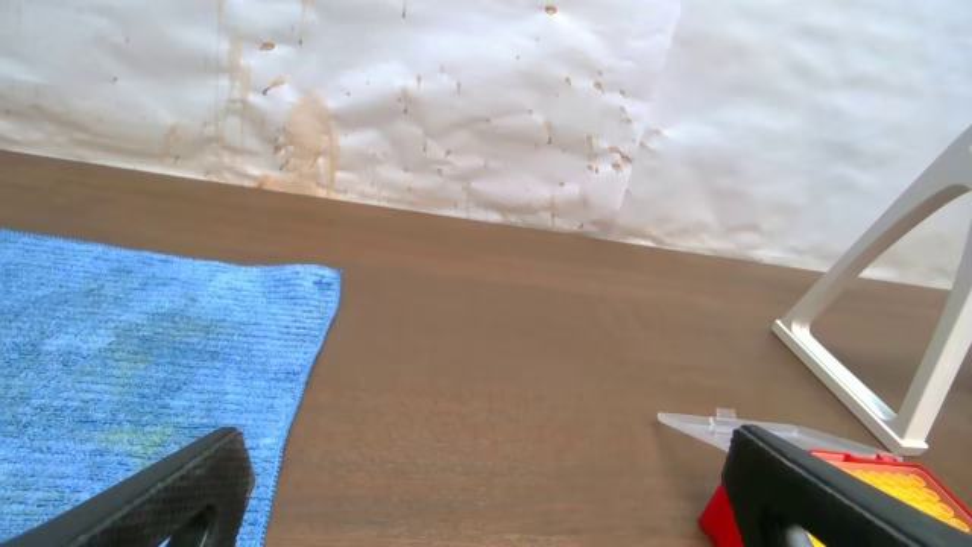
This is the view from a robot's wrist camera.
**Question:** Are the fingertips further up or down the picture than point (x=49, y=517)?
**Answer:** up

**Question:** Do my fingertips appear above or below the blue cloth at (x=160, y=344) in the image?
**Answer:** below

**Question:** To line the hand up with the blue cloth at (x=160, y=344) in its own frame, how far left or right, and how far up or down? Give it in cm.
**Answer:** left by 23.0 cm, then down by 11.8 cm

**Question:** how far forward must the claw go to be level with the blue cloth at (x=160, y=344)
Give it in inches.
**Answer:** 7.6 in

